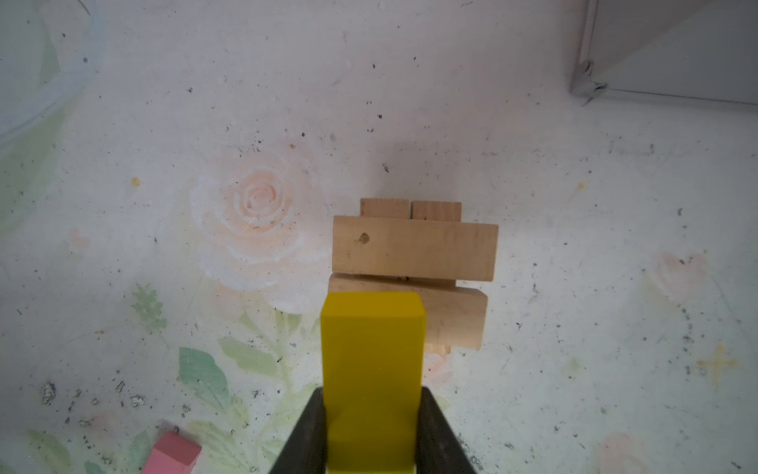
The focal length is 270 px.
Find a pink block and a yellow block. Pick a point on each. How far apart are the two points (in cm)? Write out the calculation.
Pink block: pixel (175, 453), depth ≈ 19.0 cm
Yellow block: pixel (372, 324), depth ≈ 7.5 cm
Offset in the image plane ≈ 18.3 cm
Depth offset = 19.0 − 7.5 = 11.5 cm
Total distance = √(offset in the image plane² + depth offset²) = √(18.3² + 11.5²) = 21.6 cm
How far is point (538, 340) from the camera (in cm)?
18.3
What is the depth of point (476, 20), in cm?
16.4
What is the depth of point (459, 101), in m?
0.17
